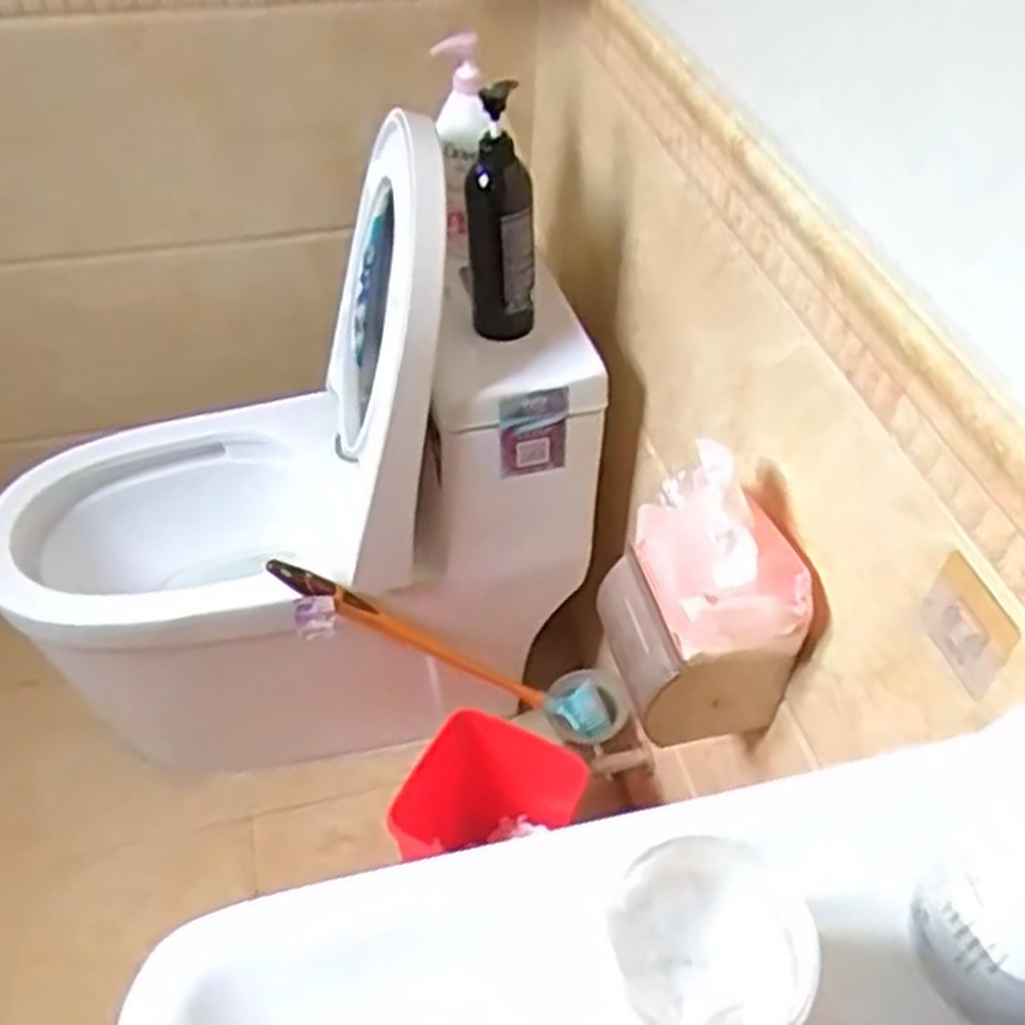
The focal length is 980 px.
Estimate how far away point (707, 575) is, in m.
0.749
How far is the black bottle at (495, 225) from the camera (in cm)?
95.1
